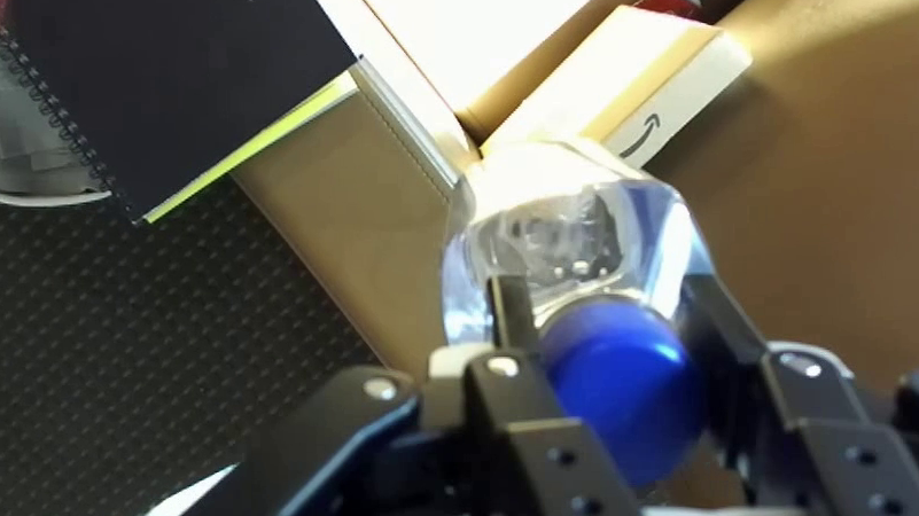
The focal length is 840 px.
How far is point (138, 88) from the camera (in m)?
0.429
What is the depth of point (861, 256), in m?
0.368
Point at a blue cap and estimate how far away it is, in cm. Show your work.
Position in the image: (623, 384)
Edge pixels: (569, 315), (689, 449)
Size in pixels = √((689 - 569)² + (449 - 315)²) = 180 px
True size ≈ 3.3 cm
Depth = focal length × true size / size in pixels = 840 × 3.3 / 180 = 15.4 cm
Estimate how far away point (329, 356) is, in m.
1.159
